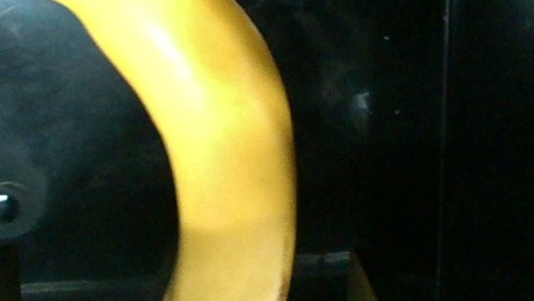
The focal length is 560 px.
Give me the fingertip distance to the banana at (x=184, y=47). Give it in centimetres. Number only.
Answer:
7.3
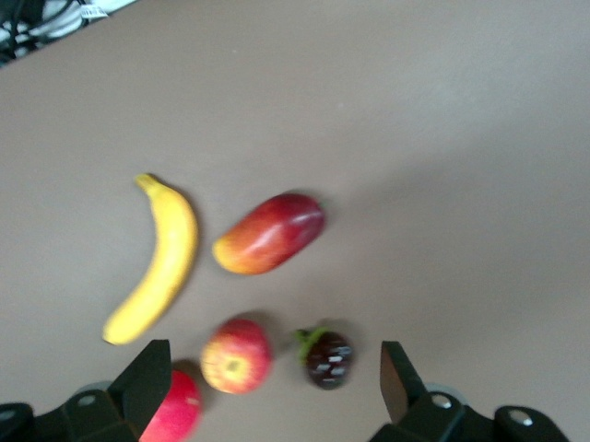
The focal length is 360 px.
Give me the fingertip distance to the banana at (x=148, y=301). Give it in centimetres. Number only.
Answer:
26.6
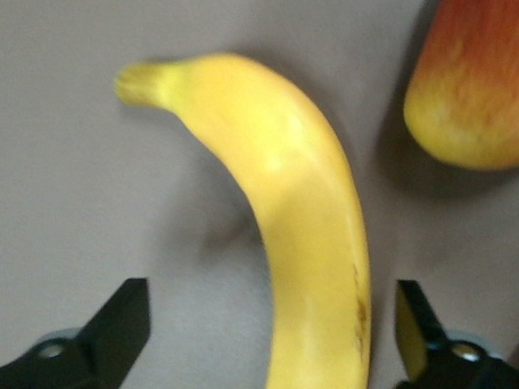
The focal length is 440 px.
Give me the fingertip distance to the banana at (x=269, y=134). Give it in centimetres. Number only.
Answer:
6.5
